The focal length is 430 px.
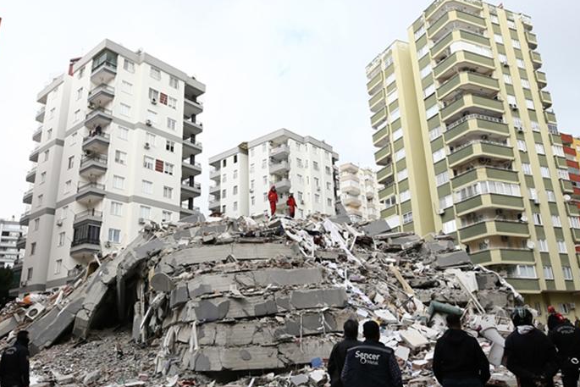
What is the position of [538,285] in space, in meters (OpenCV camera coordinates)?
(18.81, 6.99, 33.60)

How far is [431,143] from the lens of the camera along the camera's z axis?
4115 cm

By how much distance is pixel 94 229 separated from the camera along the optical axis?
34.1 meters

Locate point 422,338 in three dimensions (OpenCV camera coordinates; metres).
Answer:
(3.66, 4.00, 12.11)

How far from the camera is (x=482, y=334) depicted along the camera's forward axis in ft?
43.9

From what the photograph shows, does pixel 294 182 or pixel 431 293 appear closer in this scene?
pixel 431 293

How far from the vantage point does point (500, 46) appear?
4232cm

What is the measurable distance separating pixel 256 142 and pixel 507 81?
108ft

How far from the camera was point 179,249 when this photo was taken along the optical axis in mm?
14605

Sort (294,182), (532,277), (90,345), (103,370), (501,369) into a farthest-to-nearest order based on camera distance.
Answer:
(294,182) > (532,277) > (90,345) > (103,370) > (501,369)

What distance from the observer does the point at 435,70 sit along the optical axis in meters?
41.3

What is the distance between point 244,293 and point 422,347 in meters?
5.04

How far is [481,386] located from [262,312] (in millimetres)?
7535

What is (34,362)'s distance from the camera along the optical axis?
47.0 feet

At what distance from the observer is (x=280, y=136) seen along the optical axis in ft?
199

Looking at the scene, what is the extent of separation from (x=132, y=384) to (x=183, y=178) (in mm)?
33518

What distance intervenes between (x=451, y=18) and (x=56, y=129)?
39236 millimetres

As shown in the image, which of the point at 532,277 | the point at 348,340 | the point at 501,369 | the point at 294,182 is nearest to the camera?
the point at 348,340

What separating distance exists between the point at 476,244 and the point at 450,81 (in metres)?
14.8

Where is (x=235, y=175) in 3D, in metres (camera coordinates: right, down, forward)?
(-8.04, -2.64, 63.01)

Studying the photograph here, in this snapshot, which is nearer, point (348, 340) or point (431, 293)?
point (348, 340)

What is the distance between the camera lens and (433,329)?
13129 millimetres

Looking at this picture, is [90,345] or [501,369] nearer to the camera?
[501,369]
